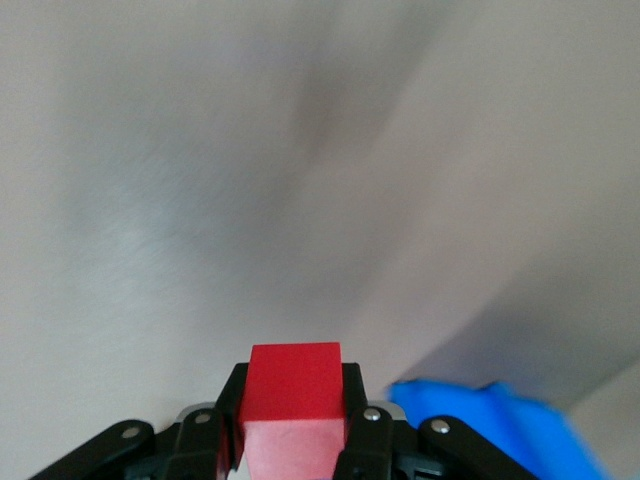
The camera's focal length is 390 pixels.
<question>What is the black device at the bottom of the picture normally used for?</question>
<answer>It is a gripper, used for grasping and holding objects.</answer>
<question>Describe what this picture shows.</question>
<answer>A black gripper holds a red block in front of a pale, softly shadowed surface, with a bright blue object partly visible behind it at the lower right.</answer>
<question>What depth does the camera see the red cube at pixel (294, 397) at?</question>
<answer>About 0.13 m.</answer>
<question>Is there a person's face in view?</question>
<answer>No, there isn't.</answer>
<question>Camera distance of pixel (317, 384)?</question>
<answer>About 0.14 m.</answer>
